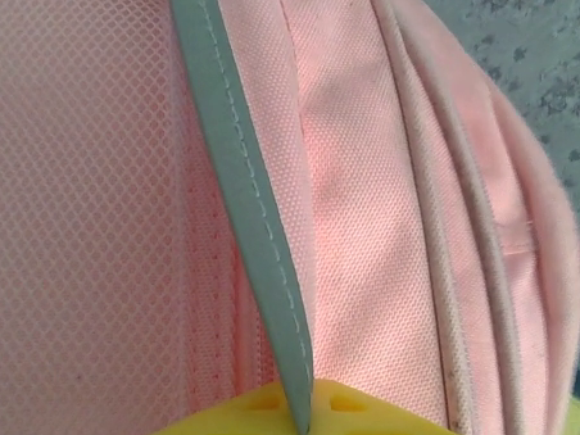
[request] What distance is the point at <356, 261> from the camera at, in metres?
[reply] 0.115 m.
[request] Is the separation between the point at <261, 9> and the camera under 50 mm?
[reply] No.
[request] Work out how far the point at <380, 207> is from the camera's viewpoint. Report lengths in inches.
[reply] 4.7 in.
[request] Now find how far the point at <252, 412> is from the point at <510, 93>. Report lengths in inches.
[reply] 20.1 in.
